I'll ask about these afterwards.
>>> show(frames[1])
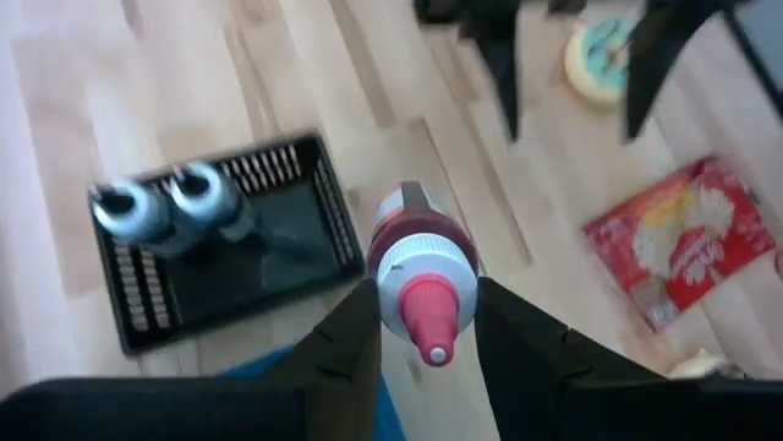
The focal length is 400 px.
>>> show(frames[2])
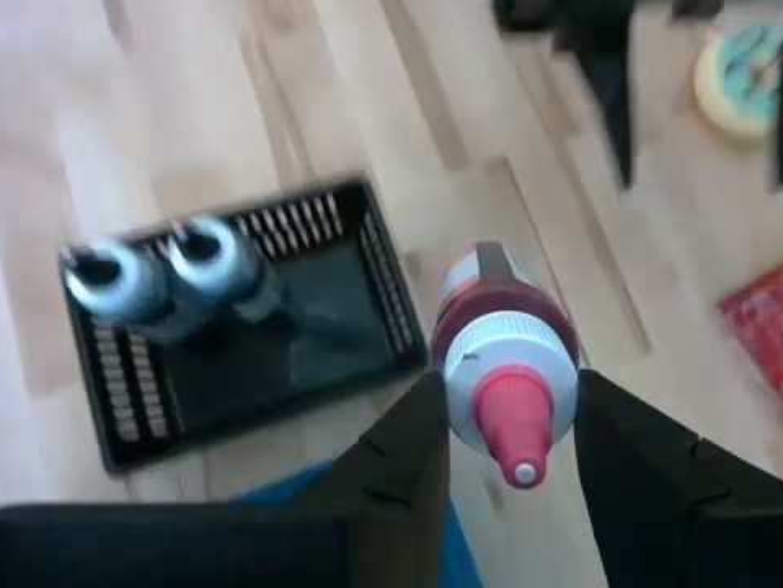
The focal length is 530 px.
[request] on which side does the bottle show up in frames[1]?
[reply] left
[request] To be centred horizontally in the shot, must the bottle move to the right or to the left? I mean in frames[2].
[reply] right
